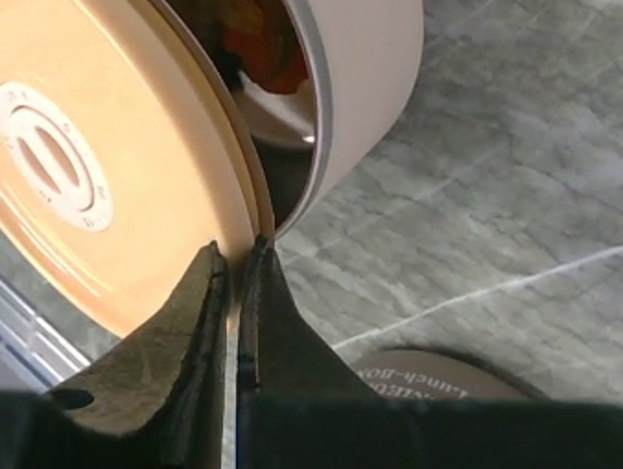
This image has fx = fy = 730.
The spot at (34, 98) from the askew round peach plastic lid at (48, 148), distance? 0.6 inches
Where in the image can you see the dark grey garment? The camera can't see the dark grey garment from here.
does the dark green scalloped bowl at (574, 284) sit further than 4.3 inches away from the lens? This image doesn't seem to have a dark green scalloped bowl in it.
